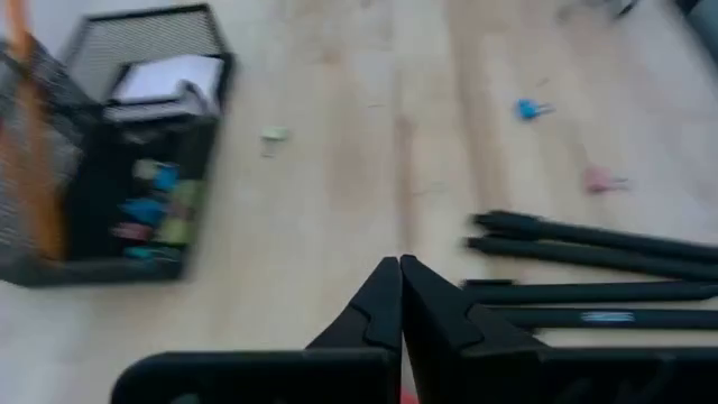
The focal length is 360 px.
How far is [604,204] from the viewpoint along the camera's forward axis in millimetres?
219

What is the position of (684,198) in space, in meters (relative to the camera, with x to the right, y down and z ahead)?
(0.195, -0.005, 0.217)

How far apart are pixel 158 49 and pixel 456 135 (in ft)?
0.824

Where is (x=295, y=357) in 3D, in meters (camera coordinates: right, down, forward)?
(-0.006, 0.015, 0.035)

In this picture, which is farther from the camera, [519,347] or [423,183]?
[423,183]

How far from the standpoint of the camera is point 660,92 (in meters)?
0.260

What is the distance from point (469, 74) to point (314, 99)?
0.124 metres

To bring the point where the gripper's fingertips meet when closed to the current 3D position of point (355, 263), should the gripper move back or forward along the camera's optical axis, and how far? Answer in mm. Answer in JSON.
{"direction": "forward", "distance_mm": 106}

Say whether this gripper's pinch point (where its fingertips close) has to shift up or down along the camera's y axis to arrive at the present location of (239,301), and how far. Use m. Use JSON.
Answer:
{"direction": "down", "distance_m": 0.036}

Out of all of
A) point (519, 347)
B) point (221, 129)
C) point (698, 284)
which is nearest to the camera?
point (519, 347)

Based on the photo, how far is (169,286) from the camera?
0.717 ft

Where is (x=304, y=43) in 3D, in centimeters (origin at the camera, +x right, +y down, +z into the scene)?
(-5.2, -14.7, 32.8)

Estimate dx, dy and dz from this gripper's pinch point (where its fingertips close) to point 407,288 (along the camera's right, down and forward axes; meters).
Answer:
(0.001, 0.000, -0.024)

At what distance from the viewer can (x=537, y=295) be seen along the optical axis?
18.8 cm

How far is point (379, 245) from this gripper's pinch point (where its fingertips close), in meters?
0.110

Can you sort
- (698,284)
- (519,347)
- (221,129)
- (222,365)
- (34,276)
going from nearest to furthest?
(222,365), (519,347), (698,284), (34,276), (221,129)

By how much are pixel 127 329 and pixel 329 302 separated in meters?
0.118

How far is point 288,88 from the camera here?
29.9 cm

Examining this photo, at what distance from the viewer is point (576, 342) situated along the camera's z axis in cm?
18.2

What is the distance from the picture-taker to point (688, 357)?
3.4 cm

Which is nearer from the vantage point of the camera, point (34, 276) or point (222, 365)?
point (222, 365)

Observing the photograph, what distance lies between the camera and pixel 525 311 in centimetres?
18.6

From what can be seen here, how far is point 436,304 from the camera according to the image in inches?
2.88

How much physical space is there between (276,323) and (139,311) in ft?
0.277

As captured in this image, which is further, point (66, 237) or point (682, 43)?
point (682, 43)

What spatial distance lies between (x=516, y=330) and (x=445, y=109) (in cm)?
23.1

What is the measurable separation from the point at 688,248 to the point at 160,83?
36.3 cm
